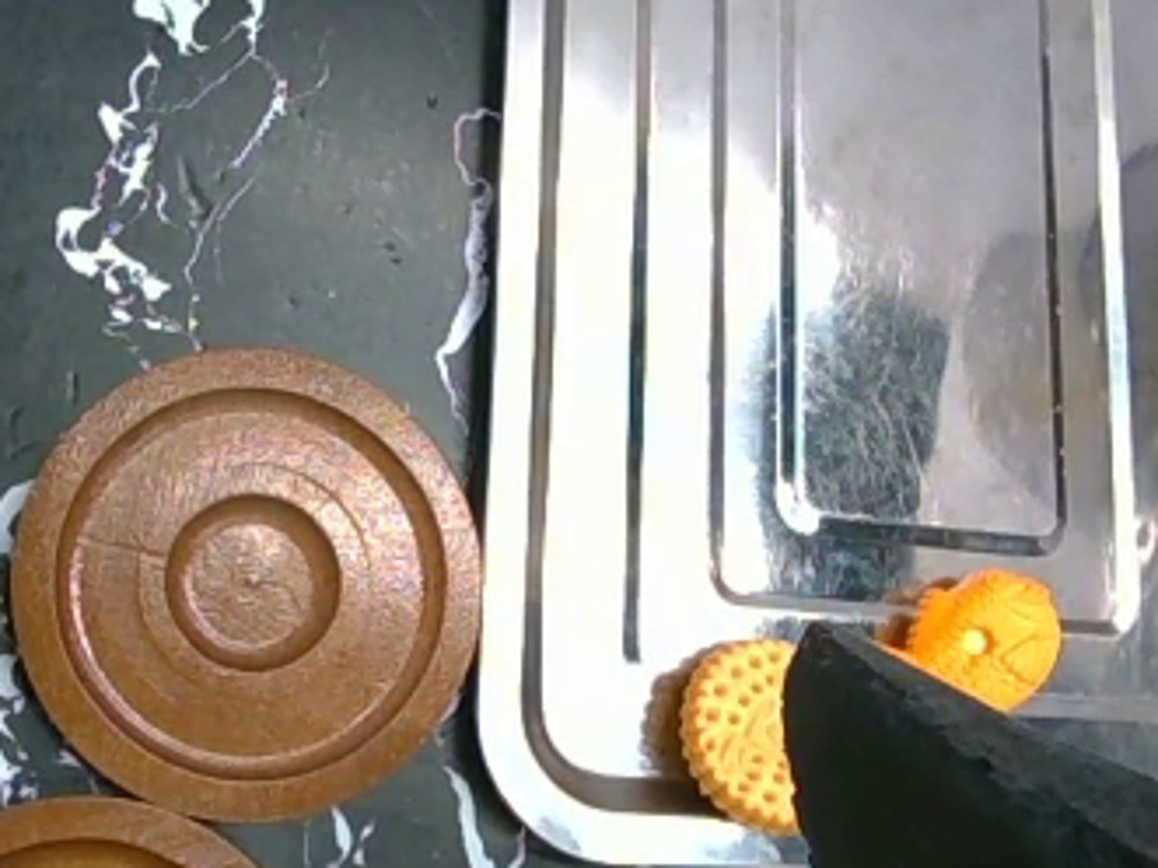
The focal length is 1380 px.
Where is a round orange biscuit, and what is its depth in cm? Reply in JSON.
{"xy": [736, 694], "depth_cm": 33.5}
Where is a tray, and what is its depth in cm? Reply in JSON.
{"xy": [907, 176], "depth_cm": 38.9}
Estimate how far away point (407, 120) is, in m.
0.356
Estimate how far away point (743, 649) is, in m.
0.340
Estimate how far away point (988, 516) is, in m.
0.378
